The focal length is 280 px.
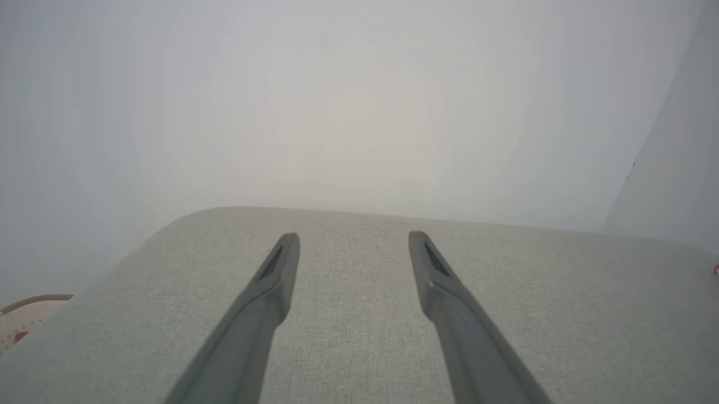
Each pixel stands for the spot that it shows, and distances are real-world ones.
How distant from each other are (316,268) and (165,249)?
0.235 m

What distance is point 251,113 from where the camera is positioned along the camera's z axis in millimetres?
628

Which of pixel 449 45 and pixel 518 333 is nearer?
pixel 518 333

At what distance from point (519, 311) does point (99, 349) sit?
1.389 feet

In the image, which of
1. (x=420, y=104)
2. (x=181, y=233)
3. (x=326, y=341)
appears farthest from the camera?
(x=420, y=104)

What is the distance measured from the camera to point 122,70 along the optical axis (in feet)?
1.892

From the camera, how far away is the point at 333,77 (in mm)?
593

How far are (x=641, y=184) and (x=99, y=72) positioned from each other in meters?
1.338

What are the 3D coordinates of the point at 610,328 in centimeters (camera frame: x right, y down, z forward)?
(27.0, 14.6, 28.3)

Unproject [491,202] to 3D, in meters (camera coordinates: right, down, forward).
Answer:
(0.346, 0.023, 0.718)

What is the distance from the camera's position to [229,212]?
20.36 inches

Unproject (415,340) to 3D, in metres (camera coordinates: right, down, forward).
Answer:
(0.053, 0.141, 0.260)

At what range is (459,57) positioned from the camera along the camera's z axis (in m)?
0.569

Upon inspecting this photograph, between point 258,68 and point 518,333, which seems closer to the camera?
point 518,333

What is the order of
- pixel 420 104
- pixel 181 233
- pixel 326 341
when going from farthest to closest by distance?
pixel 420 104, pixel 181 233, pixel 326 341

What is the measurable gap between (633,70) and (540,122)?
226mm

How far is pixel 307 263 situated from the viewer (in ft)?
1.191

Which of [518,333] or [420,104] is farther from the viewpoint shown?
[420,104]

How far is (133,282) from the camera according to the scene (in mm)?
329

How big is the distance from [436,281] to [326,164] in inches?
24.33

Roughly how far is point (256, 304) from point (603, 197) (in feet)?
3.044

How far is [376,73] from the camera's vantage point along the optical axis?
58.6cm

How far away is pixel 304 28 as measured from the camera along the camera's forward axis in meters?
0.547
